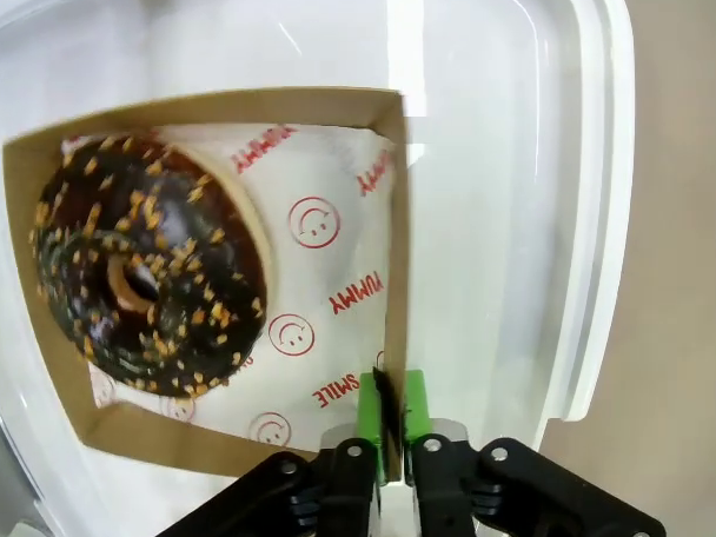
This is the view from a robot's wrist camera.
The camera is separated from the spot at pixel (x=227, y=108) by 0.120 m.
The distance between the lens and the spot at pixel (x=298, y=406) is 0.165 m.
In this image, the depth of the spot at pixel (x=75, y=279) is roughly 0.120 m.
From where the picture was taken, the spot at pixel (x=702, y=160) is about 0.130 m away.
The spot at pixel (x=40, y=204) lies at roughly 0.115 m from the camera.
